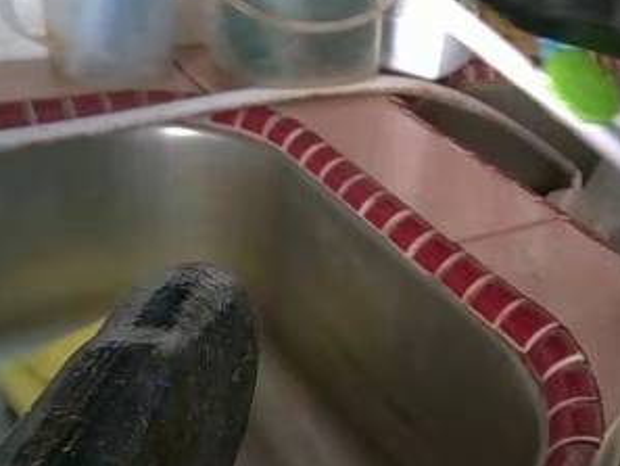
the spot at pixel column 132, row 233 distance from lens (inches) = 19.2
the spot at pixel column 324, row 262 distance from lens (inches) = 16.8
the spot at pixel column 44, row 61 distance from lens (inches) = 19.7
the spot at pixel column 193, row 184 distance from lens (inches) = 18.9
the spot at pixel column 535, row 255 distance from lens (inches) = 14.0
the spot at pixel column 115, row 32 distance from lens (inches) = 18.3
